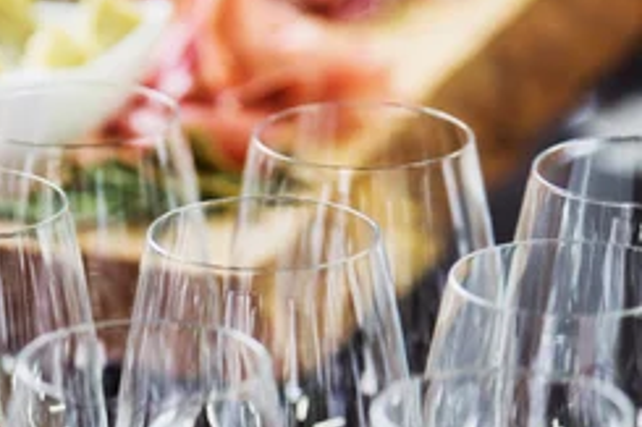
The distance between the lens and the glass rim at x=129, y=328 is 1135mm.
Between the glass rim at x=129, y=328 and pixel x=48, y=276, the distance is 62mm.
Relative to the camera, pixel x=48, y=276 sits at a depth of 1191mm.
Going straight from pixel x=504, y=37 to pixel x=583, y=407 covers 773mm.
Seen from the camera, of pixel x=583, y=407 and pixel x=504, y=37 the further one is pixel x=504, y=37.
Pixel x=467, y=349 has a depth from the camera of 1070mm.
